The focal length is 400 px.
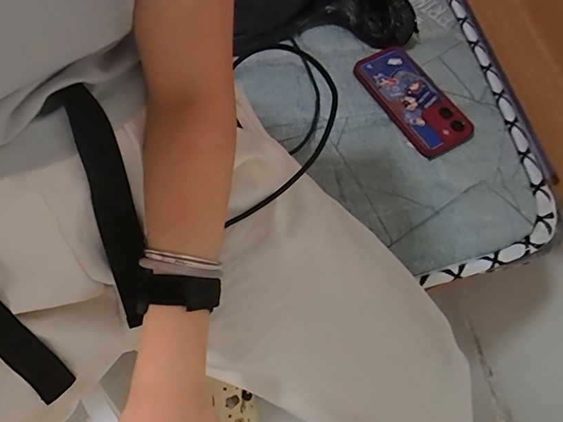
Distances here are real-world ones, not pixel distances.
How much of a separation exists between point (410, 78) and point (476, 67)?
0.110m

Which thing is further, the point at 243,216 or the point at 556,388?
the point at 556,388

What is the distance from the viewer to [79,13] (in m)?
0.209

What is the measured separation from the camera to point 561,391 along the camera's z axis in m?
0.752

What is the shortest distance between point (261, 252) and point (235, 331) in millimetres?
77

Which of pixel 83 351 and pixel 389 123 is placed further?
pixel 389 123

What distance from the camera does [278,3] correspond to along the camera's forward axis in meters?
0.592

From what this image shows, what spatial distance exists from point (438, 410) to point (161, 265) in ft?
0.968

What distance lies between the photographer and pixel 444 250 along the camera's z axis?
478 mm

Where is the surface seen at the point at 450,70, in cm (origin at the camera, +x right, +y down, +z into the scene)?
(23.1, -19.4, 57.5)

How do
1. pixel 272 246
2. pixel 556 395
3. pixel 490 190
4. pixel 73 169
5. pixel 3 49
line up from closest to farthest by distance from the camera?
1. pixel 3 49
2. pixel 73 169
3. pixel 272 246
4. pixel 490 190
5. pixel 556 395

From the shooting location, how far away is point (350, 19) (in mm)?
578

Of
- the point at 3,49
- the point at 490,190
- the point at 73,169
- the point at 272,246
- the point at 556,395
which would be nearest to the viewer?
the point at 3,49

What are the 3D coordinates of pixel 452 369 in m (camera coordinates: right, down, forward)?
(0.163, 0.153, 0.400)

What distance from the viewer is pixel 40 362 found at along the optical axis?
1.122ft

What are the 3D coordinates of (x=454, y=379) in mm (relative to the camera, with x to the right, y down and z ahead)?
(165, 162, 400)

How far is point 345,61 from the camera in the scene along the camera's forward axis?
56.3cm

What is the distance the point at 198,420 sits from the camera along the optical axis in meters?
0.279

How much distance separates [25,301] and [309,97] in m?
0.401

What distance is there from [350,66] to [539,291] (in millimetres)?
507

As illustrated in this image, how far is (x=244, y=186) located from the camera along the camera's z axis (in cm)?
36.6

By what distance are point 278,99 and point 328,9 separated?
0.156 m

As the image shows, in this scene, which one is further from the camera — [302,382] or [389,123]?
[389,123]
